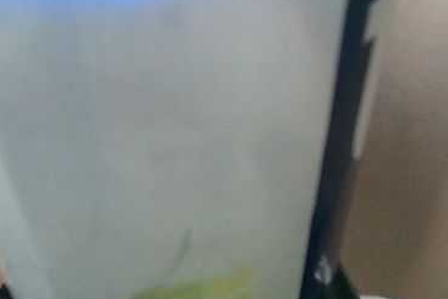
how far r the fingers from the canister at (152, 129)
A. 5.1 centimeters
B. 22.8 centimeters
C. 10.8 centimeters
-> C
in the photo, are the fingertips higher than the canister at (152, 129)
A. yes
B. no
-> B
